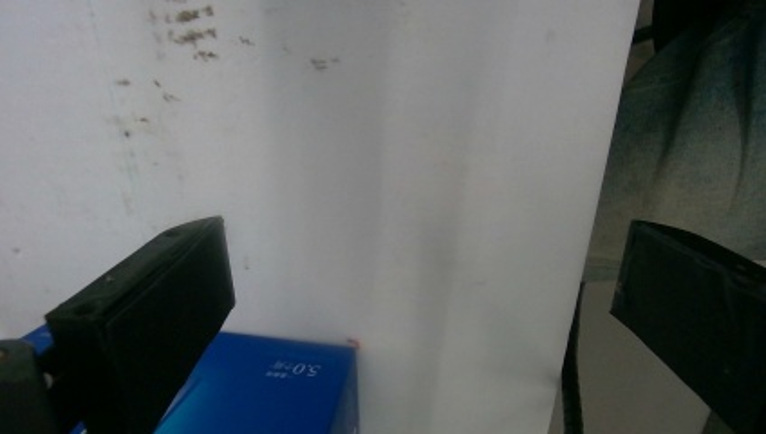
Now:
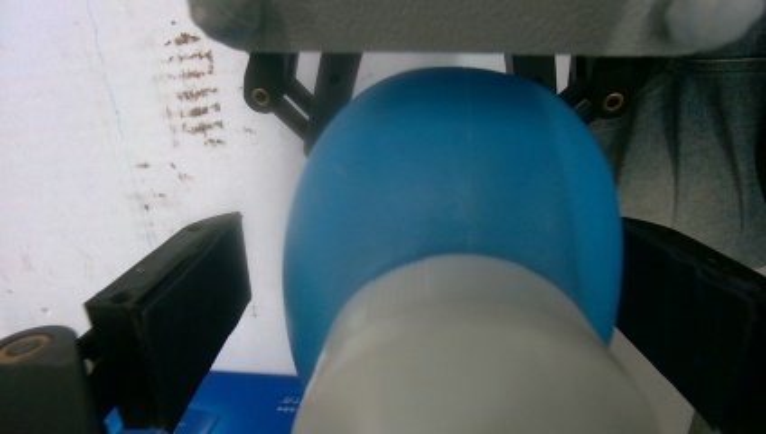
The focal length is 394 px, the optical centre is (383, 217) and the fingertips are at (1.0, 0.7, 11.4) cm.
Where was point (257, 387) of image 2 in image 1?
[244, 349]
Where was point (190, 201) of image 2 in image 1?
[176, 128]
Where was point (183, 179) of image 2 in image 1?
[169, 101]
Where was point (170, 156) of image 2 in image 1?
[154, 72]
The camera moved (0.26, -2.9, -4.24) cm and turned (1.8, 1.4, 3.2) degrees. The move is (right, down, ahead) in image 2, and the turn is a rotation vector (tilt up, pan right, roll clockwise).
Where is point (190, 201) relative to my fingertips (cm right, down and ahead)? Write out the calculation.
Match in image 1: (176, 128)
Lens distortion: small
Corrected for the turn = (176, 128) rotated by (-1.8, -1.4, -3.2) degrees = (161, 152)
Shift in y = 152 - 201 = -49 px
Pixels from centre = 152 - 217 = -65 px
Depth = (focal length * move down - pixels from centre * move ahead) / shift = (394 * (-2.9) - (-65) * (-4.24)) / (-49) = (-1142.6 - 275.6) / (-49) = -1418.2 / (-49) = 28.9 cm
Right of the camera = (x - centre x) * depth / focal length = (190 - 383) * 28.9 / 394 = -14.2 cm
Down from the camera = (y - centre y) * depth / focal length = (201 - 217) * 28.9 / 394 = -1.2 cm
From the fingertips = (right, down, depth) - fingertips = (-14.2, -1.2, 28.9) - (1.0, 0.7, 11.4) = (-15.2, -1.9, 17.5) cm
Would the fingertips close on that exact spot? no
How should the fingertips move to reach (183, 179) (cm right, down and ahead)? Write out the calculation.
Match in image 1: (169, 101)
Lens distortion: small
Corrected for the turn = (169, 101) rotated by (-1.8, -1.4, -3.2) degrees = (152, 125)
Shift in y = 125 - 179 = -54 px
Pixels from centre = 125 - 217 = -92 px
Depth = (focal length * move down - pixels from centre * move ahead) / shift = (394 * (-2.9) - (-92) * (-4.24)) / (-54) = (-1142.6 - 390.08) / (-54) = -1532.68 / (-54) = 28.4 cm
Right of the camera = (x - centre x) * depth / focal length = (183 - 383) * 28.4 / 394 = -14.4 cm
Down from the camera = (y - centre y) * depth / focal length = (179 - 217) * 28.4 / 394 = -2.7 cm
From the fingertips = (right, down, depth) - fingertips = (-14.4, -2.7, 28.4) - (1.0, 0.7, 11.4) = (-15.4, -3.4, 17.0) cm
Would the fingertips close on that exact spot? no
